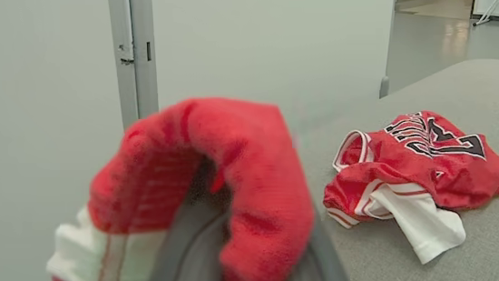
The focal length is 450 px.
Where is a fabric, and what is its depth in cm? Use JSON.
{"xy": [417, 168], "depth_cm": 47.1}
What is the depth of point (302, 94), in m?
1.205
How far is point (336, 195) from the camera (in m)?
0.510
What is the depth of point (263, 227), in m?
0.072
